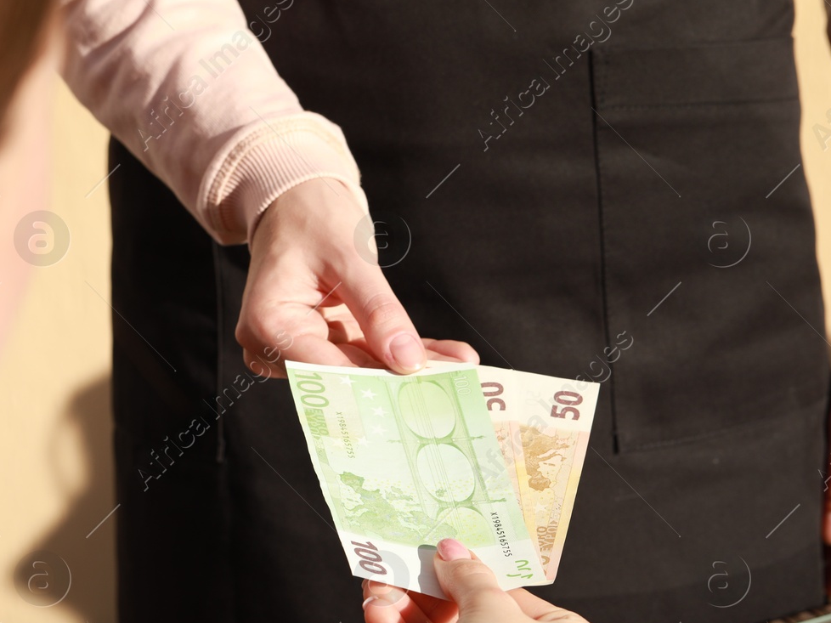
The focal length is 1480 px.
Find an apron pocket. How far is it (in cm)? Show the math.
Pixel: (705, 241)
Edge pixels: (697, 46), (713, 433)
Apparent size = sqrt((713 - 697)^2 + (433 - 46)^2) = 387 px
Physical size ≈ 20.0 cm
Depth = focal length * physical size / apparent size = 1480 * 20.0 / 387 = 76.5 cm
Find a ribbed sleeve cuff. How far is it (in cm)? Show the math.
Pixel: (273, 172)
Edge pixels: (203, 207), (343, 134)
Apparent size = sqrt((343 - 203)^2 + (207 - 134)^2) = 158 px
Physical size ≈ 7.3 cm
Depth = focal length * physical size / apparent size = 1480 * 7.3 / 158 = 68.4 cm
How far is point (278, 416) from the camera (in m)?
0.768
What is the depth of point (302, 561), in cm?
77.1
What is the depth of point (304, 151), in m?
0.672
